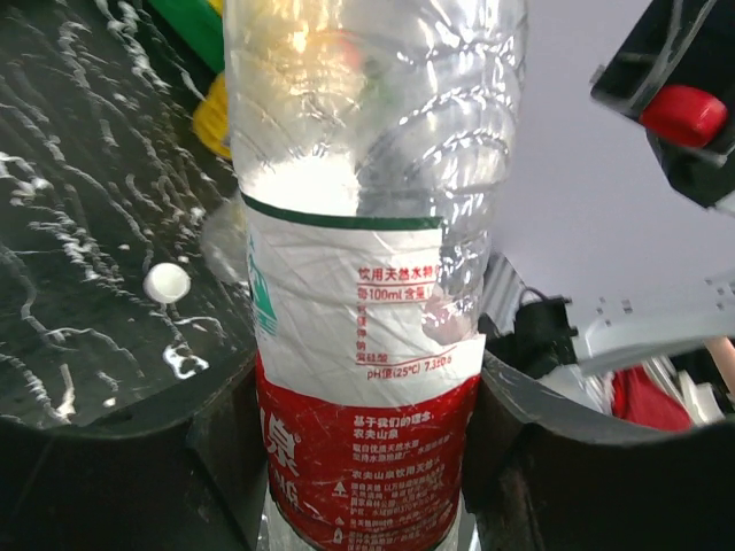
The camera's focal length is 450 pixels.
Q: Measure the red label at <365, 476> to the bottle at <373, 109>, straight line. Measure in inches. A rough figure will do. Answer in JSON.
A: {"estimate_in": 3}
